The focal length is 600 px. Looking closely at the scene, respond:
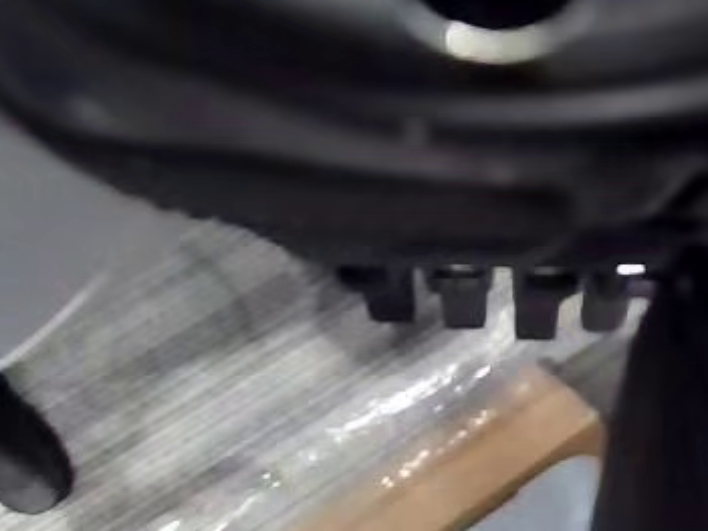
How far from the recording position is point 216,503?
68.8cm

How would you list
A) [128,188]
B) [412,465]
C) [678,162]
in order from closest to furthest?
[678,162] → [128,188] → [412,465]

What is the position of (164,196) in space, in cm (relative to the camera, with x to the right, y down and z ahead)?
(-1.8, -0.6, 6.9)

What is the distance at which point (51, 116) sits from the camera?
0.067m

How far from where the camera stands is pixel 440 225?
64mm

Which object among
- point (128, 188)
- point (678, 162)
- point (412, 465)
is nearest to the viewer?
point (678, 162)

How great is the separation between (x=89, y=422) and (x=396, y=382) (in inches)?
12.08

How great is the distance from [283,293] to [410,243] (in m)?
0.593

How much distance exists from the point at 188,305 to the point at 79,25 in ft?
2.024

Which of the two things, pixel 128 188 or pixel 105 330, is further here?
pixel 105 330

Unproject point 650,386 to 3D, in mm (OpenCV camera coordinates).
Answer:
(29, 12, 55)

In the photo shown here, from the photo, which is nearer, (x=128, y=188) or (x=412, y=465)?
(x=128, y=188)

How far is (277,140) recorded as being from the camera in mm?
58

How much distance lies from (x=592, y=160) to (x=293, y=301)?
2.012ft

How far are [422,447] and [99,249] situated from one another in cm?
47.9

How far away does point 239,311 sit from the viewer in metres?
0.659

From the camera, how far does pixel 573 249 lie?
0.206 feet

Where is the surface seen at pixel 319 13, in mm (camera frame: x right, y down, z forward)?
(-2, -19, 53)

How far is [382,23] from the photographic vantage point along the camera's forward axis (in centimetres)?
5.2

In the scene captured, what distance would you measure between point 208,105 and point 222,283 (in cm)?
60.8

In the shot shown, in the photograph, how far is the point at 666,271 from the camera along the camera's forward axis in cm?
5.9

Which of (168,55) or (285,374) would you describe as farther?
(285,374)

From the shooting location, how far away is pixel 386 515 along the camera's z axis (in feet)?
1.695
